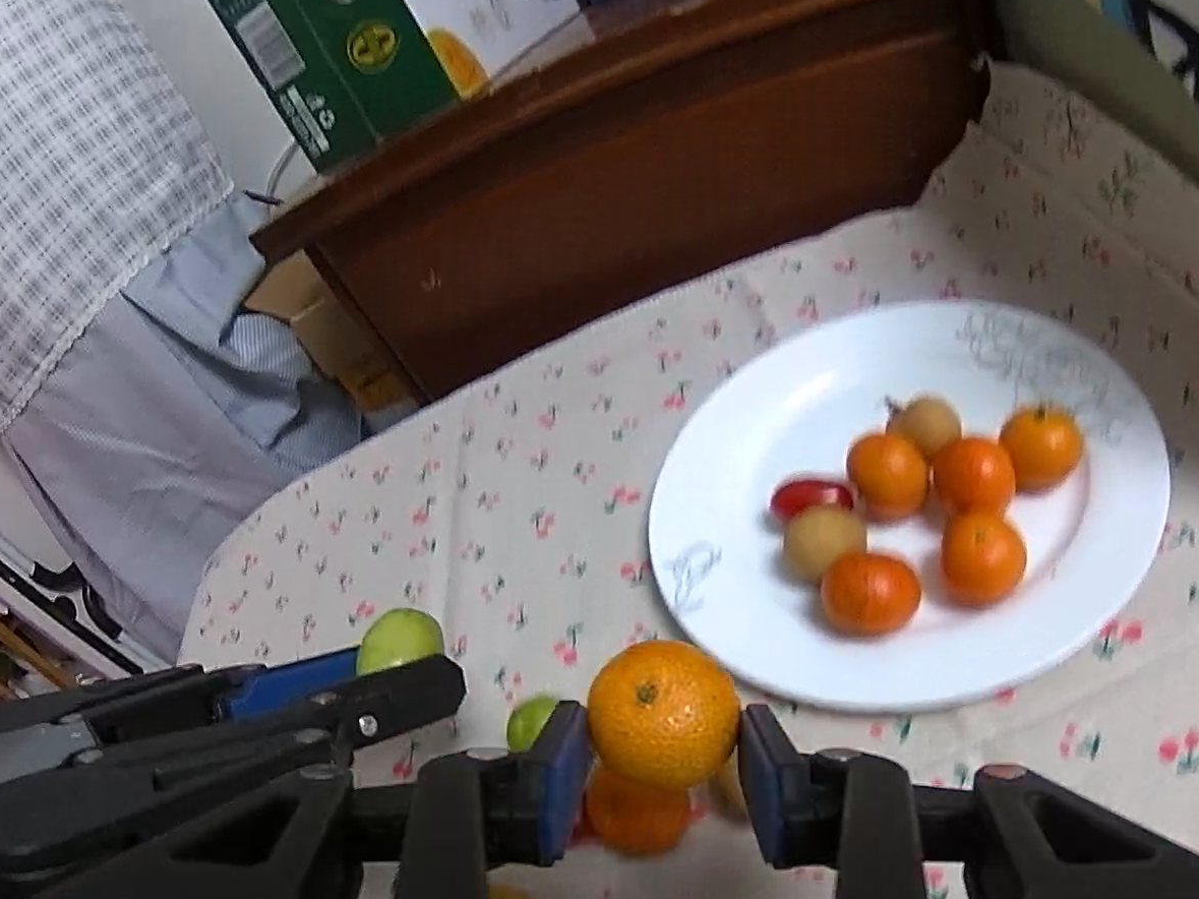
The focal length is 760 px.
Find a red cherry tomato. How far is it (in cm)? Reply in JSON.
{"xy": [796, 494], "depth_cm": 27.7}
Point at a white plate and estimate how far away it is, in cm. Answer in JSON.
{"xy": [796, 407], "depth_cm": 33.2}
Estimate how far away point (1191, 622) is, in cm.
19.6
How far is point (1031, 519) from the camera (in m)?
0.247
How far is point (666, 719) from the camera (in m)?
0.136
